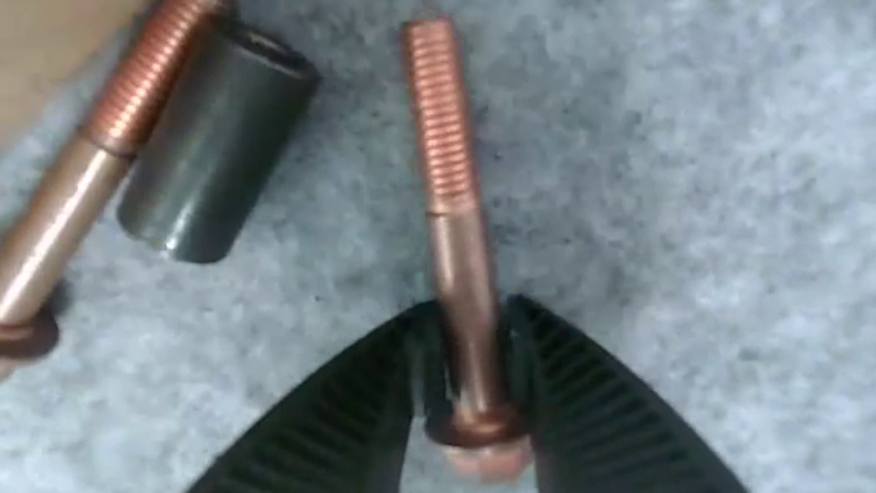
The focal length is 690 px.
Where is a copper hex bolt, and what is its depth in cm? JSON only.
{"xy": [479, 435], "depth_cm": 11.0}
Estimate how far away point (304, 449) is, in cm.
9.1
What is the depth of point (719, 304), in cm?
12.1
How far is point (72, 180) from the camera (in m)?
0.107
